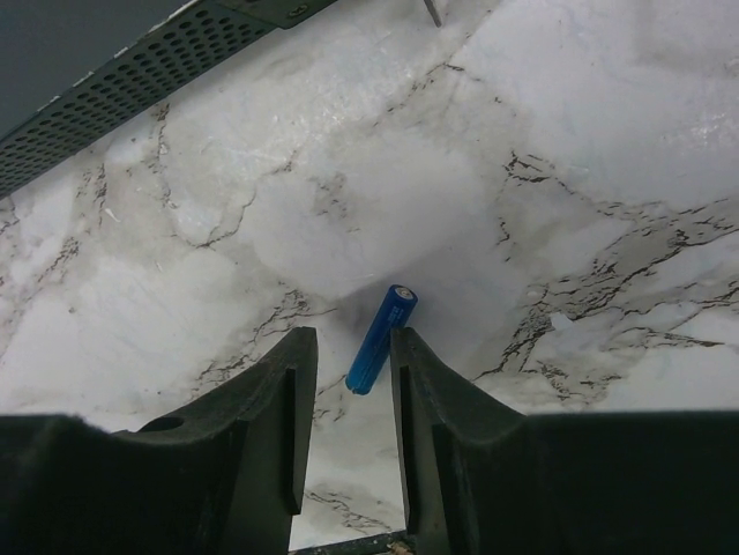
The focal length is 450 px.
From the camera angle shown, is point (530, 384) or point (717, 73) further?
point (530, 384)

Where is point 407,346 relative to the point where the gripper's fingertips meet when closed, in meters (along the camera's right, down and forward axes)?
(0.015, -0.002, -0.029)

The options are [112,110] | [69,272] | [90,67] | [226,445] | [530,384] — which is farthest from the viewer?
[69,272]

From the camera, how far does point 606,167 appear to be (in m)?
0.128

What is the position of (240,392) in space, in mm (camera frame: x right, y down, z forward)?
(-26, 23, 91)

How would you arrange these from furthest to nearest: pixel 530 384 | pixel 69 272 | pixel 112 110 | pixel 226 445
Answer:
pixel 69 272, pixel 530 384, pixel 112 110, pixel 226 445

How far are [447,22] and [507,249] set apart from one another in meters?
0.068

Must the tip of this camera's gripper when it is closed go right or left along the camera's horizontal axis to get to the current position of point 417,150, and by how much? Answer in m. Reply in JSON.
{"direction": "right", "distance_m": 0.020}

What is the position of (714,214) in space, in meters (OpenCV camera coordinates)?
(0.097, -0.019, 0.127)

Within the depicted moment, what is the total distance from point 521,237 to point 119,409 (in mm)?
191

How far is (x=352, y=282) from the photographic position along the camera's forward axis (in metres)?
0.159

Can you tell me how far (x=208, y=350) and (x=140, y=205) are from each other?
0.203ft

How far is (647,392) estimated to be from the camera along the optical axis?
15.1 cm

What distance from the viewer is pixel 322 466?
194 mm

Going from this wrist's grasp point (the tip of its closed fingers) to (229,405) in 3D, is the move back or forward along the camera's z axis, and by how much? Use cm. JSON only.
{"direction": "back", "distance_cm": 6.5}

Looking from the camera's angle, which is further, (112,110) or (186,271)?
(186,271)

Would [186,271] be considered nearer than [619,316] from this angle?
No

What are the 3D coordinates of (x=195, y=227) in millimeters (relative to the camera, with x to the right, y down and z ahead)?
(-64, -19, 164)

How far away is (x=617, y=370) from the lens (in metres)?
0.150

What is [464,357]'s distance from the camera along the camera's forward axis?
0.160m

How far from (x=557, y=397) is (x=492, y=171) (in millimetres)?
82

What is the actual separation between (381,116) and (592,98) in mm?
59

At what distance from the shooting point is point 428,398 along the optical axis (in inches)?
3.41

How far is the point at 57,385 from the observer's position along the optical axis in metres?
0.211

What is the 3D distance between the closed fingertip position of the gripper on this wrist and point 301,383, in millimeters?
41

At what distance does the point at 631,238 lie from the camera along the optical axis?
13.4cm

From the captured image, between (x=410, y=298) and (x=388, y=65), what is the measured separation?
0.071 metres
